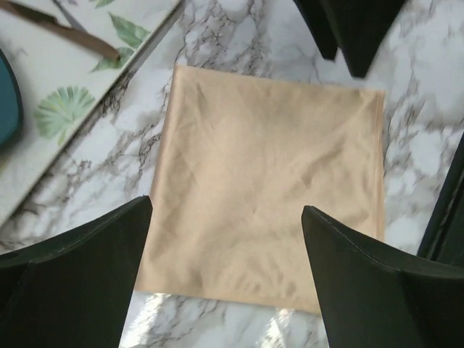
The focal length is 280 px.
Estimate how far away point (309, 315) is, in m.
0.274
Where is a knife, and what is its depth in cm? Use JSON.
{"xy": [46, 21], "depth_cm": 34.4}
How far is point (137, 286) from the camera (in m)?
0.275
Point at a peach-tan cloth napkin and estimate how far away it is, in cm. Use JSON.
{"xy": [255, 148], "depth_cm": 31.7}
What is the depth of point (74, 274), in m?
0.086
